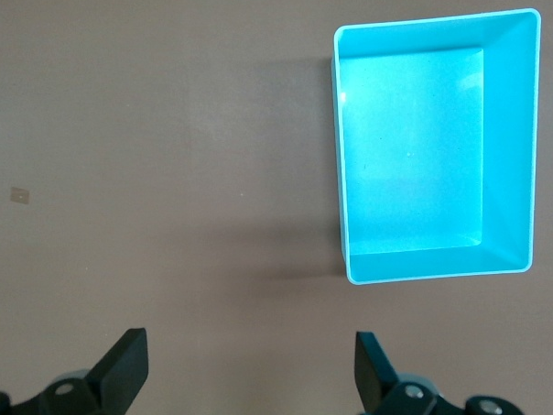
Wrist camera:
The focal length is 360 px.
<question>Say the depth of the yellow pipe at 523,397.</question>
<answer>no yellow pipe visible</answer>
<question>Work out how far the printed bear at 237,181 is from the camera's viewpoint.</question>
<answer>can't see any printed bear</answer>
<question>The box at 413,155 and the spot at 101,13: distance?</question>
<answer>50.6 centimetres</answer>
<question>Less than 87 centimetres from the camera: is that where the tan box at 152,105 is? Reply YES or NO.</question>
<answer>no tan box in this image</answer>
